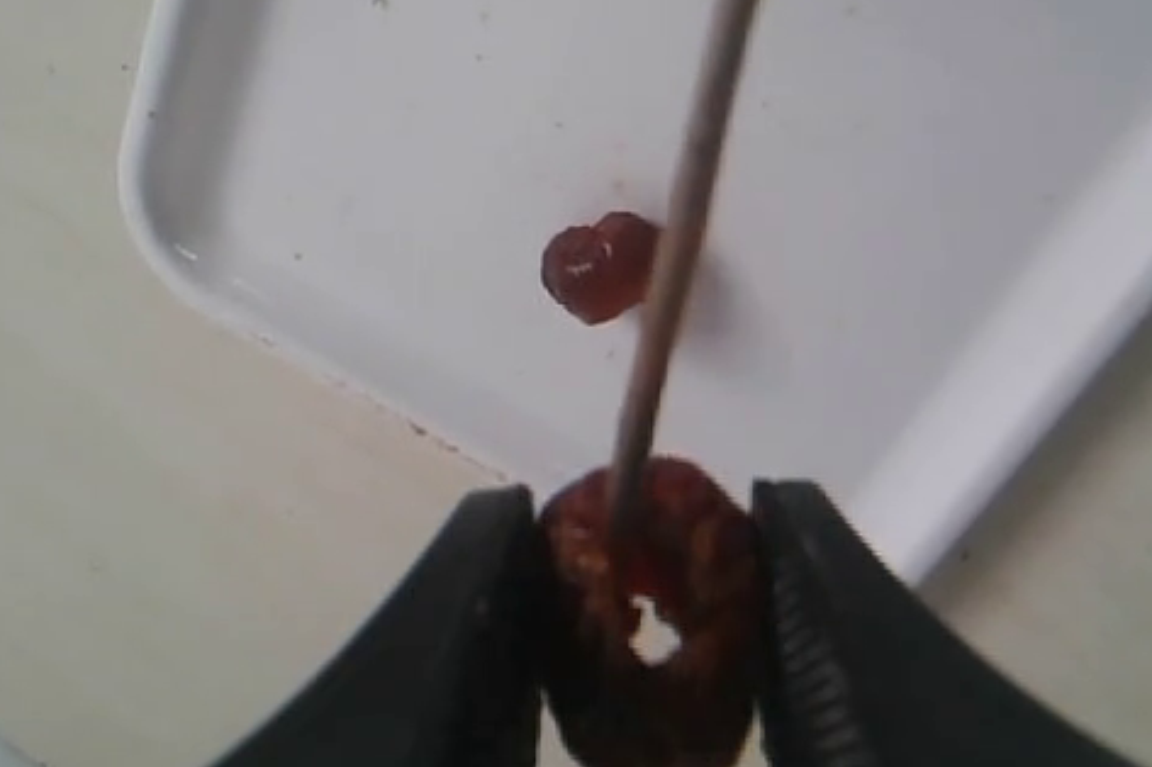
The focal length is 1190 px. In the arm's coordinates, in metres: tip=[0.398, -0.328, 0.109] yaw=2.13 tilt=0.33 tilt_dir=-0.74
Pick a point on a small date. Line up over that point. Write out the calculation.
Small date: pixel (597, 269)
Going straight down, the gripper lands at: (641, 574)
Gap right in the image ≈ -0.041 m
Gap up in the image ≈ -0.019 m (measured parallel to the ground, though from here the point appears above the landing spot)
Image right, in the arm's axes = (cos(yaw), sin(yaw)) = (cos(2.13), sin(2.13)) = (-0.531, 0.848)
Image up, in the arm's axes = (-sin(yaw), cos(yaw)) = (-0.848, -0.531)
Move = gap right × image right + gap up × image up = -0.041 × (-0.531, 0.848) + (-0.019) × (-0.848, -0.531) = (0.038, -0.025) m
Target = tip + move = (0.398, -0.328) + (0.038, -0.025) = (0.436, -0.353) m
Length of the move = √(0.038² + (-0.025)²) = 0.045 m
Lined up before the move (within 0.02 m)? 0.045 ≥ 0.02, so no
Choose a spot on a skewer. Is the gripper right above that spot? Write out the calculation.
Skewer: pixel (719, 91)
Going straight down, the gripper lands at: (641, 574)
Gap right in the image ≈ -0.022 m (measured parallel to the ground, though from here the point appears right of the landing spot)
Gap up in the image ≈ 0.012 m
Image right, in the arm's axes = (cos(yaw), sin(yaw)) = (cos(2.13), sin(2.13)) = (-0.531, 0.848)
Image up, in the arm's axes = (-sin(yaw), cos(yaw)) = (-0.848, -0.531)
Move = gap right × image right + gap up × image up = -0.022 × (-0.531, 0.848) + 0.012 × (-0.848, -0.531) = (0.002, -0.025) m
Target = tip + move = (0.398, -0.328) + (0.002, -0.025) = (0.400, -0.353) m
Length of the move = √(0.002² + (-0.025)²) = 0.025 m
Lined up (within 0.02 m)? 0.025 ≥ 0.02, so no
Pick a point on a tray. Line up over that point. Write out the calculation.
Tray: pixel (994, 18)
Going straight down, the gripper lands at: (641, 574)
Gap right in the image ≈ 0.024 m
Gap up in the image ≈ 0.029 m
Image right, in the arm's axes = (cos(yaw), sin(yaw)) = (cos(2.13), sin(2.13)) = (-0.531, 0.848)
Image up, in the arm's axes = (-sin(yaw), cos(yaw)) = (-0.848, -0.531)
Move = gap right × image right + gap up × image up = 0.024 × (-0.531, 0.848) + 0.029 × (-0.848, -0.531) = (-0.037, 0.005) m
Target = tip + move = (0.398, -0.328) + (-0.037, 0.005) = (0.361, -0.323) m
Length of the move = √((-0.037)² + 0.005²) = 0.037 m
Lined up before the move (within 0.02 m)? 0.037 ≥ 0.02, so no
